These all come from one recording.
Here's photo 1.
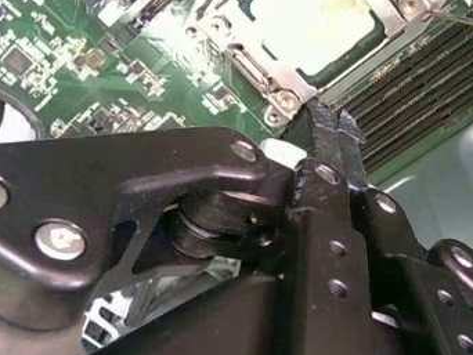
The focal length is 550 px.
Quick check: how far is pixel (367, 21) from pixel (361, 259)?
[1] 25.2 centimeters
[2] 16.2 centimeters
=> [2] 16.2 centimeters
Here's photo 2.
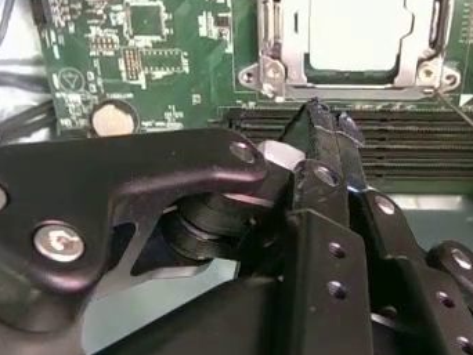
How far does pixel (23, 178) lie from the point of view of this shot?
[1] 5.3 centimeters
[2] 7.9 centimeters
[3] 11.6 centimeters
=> [2] 7.9 centimeters
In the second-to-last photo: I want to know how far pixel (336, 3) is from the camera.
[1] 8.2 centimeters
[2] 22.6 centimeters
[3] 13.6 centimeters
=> [2] 22.6 centimeters
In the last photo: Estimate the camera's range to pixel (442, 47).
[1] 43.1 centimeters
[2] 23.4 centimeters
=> [2] 23.4 centimeters
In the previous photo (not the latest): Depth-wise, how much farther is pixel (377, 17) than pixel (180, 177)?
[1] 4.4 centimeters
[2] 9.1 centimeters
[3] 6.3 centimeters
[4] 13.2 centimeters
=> [4] 13.2 centimeters
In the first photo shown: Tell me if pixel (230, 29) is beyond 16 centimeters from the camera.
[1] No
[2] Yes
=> [2] Yes
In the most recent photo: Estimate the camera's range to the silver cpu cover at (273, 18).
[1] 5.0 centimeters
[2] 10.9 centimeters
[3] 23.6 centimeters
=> [3] 23.6 centimeters
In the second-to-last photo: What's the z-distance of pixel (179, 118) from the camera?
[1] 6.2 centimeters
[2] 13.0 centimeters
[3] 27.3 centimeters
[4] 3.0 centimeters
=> [3] 27.3 centimeters
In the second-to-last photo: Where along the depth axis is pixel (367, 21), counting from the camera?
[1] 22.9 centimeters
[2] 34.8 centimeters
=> [1] 22.9 centimeters
